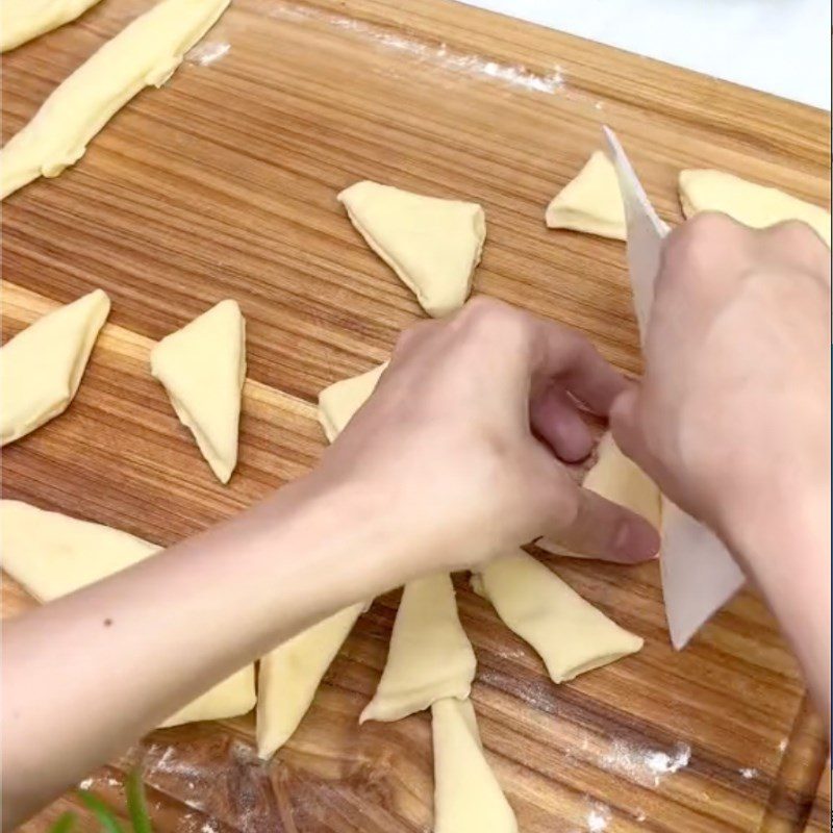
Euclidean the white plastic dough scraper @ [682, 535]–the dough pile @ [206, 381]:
24 cm
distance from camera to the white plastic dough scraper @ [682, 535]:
68 cm
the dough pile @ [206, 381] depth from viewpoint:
79 cm
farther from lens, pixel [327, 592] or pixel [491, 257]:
pixel [491, 257]
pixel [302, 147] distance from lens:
86 cm
